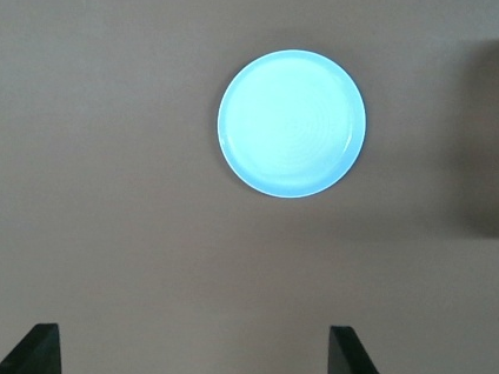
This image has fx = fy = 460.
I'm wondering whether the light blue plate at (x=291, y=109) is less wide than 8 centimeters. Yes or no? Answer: No.
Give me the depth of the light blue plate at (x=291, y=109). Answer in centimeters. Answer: Roughly 58.3 centimeters.
